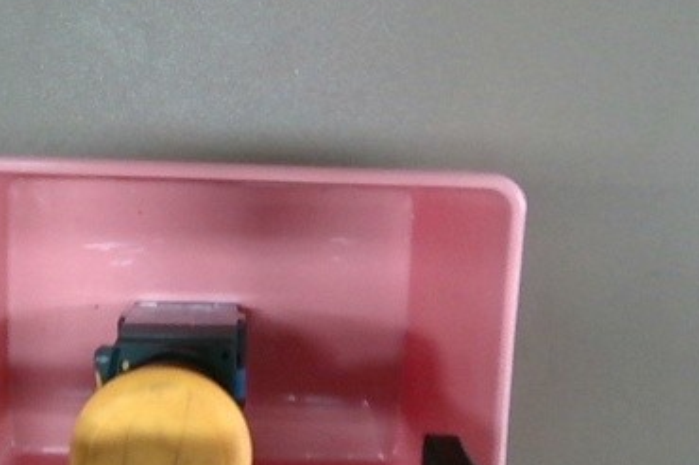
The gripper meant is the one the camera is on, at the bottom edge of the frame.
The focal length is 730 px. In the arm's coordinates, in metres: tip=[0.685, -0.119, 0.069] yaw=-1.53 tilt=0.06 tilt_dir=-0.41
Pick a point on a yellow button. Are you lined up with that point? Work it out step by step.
Yellow button: at (161, 450)
Where the gripper would land: (213, 452)
Offset right in the image ~ -0.010 m
Offset up in the image ~ 0.005 m
Image right, in the arm's axes = (cos(yaw), sin(yaw)) = (cos(-1.53), sin(-1.53)) = (0.041, -0.999)
Image up, in the arm's axes = (-sin(yaw), cos(yaw)) = (0.999, 0.041)
Move = offset right * image right + offset up * image up = -0.010 * (0.041, -0.999) + 0.005 * (0.999, 0.041) = (0.005, 0.010) m
Target = tip + move = (0.685, -0.119) + (0.005, 0.010) = (0.690, -0.109) m
Distance to move = sqrt(0.005**2 + 0.010**2) = 0.011 m
Lined up (within 0.02 m)? 0.011 < 0.02, so yes
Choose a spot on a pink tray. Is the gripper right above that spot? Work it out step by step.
Pink tray: at (201, 174)
Where the gripper would land: (213, 452)
Offset right in the image ~ -0.001 m
Offset up in the image ~ 0.062 m
Image right, in the arm's axes = (cos(yaw), sin(yaw)) = (cos(-1.53), sin(-1.53)) = (0.041, -0.999)
Image up, in the arm's axes = (-sin(yaw), cos(yaw)) = (0.999, 0.041)
Move = offset right * image right + offset up * image up = -0.001 * (0.041, -0.999) + 0.062 * (0.999, 0.041) = (0.062, 0.004) m
Target = tip + move = (0.685, -0.119) + (0.062, 0.004) = (0.747, -0.115) m
Distance to move = sqrt(0.062**2 + 0.004**2) = 0.062 m
Lined up (within 0.02 m)? 0.062 >= 0.02, so no
